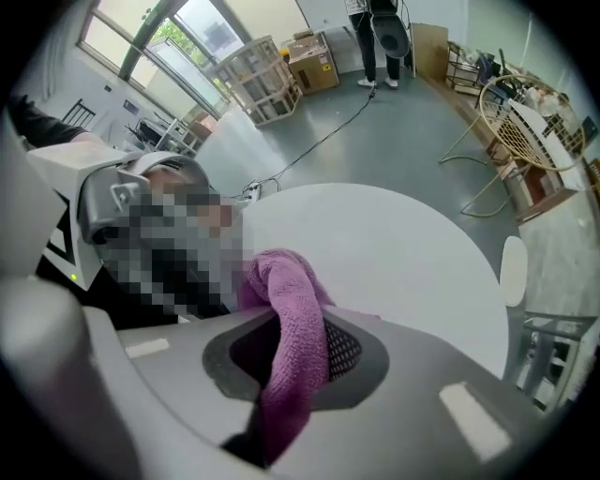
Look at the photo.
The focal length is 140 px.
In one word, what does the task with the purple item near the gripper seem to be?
Handling

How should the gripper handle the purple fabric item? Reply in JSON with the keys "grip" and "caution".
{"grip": "pinch a fold of the fabric firmly", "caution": "lift it clear so that it does not snag on the gripper"}

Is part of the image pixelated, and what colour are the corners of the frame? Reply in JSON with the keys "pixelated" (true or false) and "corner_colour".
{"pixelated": true, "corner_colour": "black"}

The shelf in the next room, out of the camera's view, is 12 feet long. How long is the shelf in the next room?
The shelf in the next room is 12 feet long.

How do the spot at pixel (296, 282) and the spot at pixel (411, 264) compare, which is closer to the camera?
The spot at pixel (296, 282).

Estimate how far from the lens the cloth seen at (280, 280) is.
0.087 meters.

